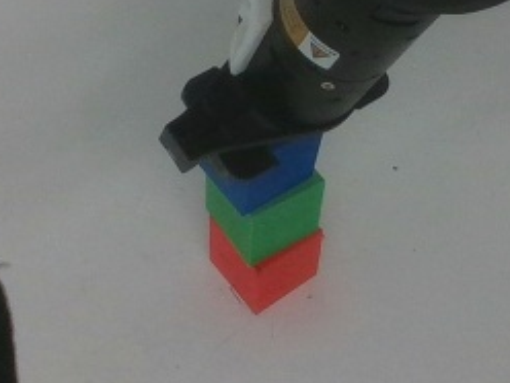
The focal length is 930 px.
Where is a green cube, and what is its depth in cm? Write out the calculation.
Pixel: (262, 231)
Endpoints: (215, 223), (320, 217)
Span in pixels = √((320 - 215)² + (223 - 217)²) = 105 px
Physical span ≈ 6.2 cm
Distance = focal length · physical span / span in pixels = 930 · 6.2 / 105 = 54.9 cm
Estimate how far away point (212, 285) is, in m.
0.598
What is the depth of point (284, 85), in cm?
39.3
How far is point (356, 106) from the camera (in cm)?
42.5
